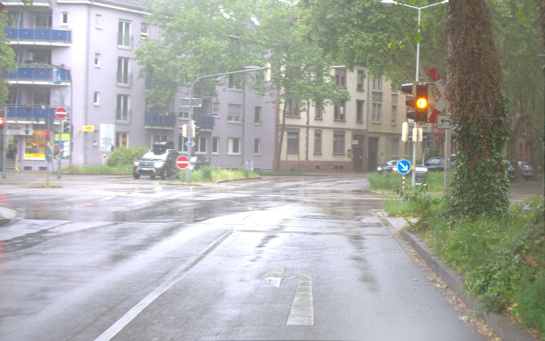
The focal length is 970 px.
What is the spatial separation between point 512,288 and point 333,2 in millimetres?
40637

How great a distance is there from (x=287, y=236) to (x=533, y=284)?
11.0 m

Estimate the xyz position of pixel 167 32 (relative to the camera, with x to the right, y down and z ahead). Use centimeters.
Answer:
(-800, -1032, 7500)

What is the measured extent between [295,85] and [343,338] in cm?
7173

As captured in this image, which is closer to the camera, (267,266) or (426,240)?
(267,266)

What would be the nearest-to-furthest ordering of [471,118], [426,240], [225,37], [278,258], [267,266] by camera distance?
1. [267,266]
2. [278,258]
3. [426,240]
4. [471,118]
5. [225,37]

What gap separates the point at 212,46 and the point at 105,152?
11.3 meters

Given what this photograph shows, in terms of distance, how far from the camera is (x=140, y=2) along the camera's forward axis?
72728 millimetres

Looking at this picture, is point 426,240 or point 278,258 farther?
point 426,240

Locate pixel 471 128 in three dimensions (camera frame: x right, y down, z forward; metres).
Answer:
(3.61, -0.68, 17.47)

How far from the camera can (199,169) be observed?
48.0 m

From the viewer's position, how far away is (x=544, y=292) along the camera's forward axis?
7.55 metres

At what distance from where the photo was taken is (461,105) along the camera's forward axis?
58.0 feet

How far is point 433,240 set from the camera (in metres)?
16.0

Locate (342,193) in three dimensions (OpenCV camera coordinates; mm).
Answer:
(3118, 1138, 42441)

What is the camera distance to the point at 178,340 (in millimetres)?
8032

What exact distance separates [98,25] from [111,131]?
24.9 ft

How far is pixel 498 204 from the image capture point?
17.3m

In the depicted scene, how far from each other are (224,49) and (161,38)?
16.5 ft

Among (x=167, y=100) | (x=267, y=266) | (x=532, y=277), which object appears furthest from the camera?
(x=167, y=100)

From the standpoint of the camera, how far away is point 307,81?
77.4m

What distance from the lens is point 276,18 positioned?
7821 cm

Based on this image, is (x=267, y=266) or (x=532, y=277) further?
(x=267, y=266)
